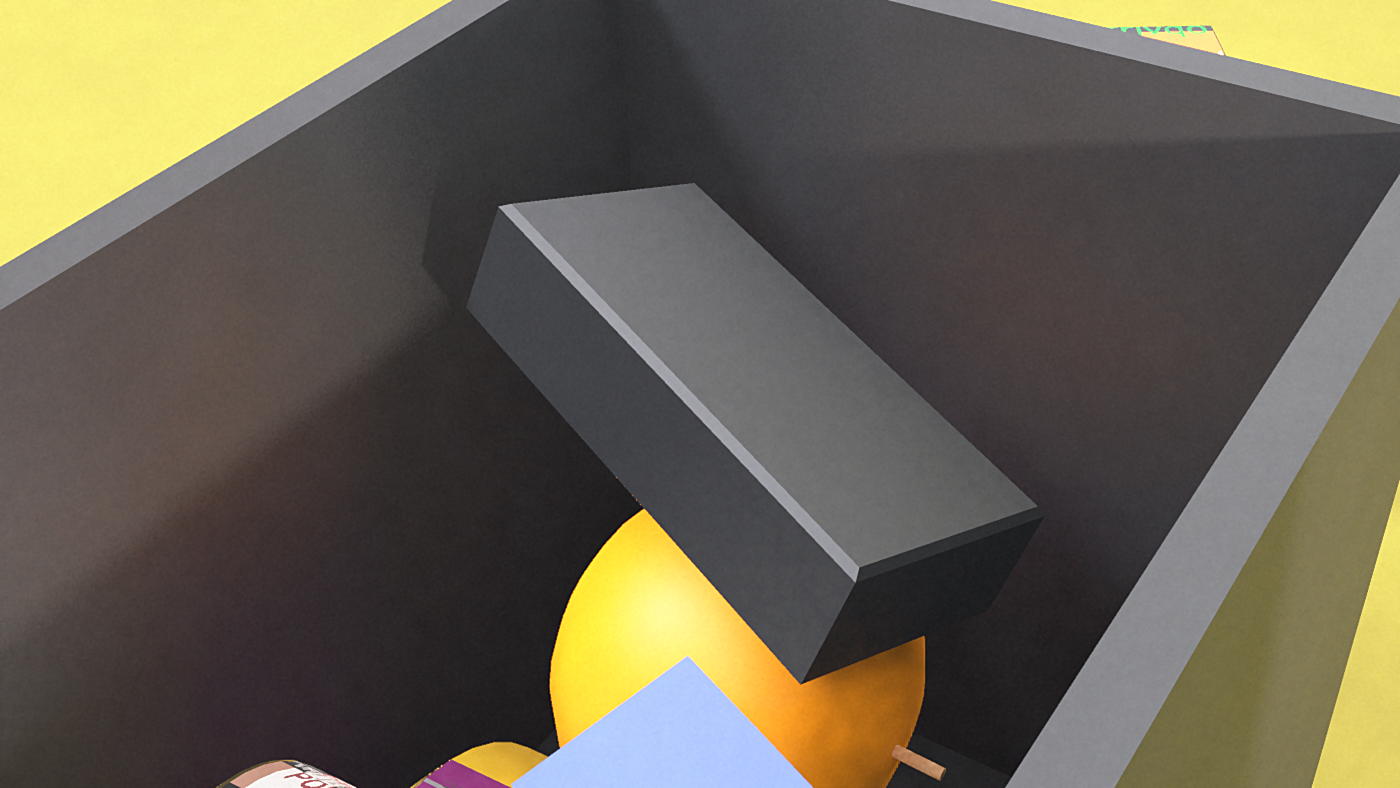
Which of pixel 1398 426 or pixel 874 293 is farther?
pixel 874 293

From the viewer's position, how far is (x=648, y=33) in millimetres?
403

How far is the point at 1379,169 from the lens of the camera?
0.322 meters

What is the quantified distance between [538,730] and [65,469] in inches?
8.19

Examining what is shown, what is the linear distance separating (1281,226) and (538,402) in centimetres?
18.1

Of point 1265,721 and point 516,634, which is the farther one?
point 516,634

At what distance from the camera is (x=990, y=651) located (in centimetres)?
45.1

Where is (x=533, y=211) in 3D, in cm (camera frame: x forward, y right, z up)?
(32.9, -3.2, 3.5)

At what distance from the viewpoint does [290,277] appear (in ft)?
1.106

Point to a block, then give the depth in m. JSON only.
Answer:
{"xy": [750, 423], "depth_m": 0.298}

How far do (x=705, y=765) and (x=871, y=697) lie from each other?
0.088 meters

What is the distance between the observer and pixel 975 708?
1.531 feet

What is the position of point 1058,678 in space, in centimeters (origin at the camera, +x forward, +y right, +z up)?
(44.2, 9.1, -7.2)

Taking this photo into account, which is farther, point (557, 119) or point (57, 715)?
point (557, 119)

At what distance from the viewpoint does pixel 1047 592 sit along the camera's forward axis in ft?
1.405

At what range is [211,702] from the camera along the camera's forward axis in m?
0.358

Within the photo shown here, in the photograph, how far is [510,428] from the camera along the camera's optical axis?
42.2 cm

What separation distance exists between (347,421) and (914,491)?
0.131 m
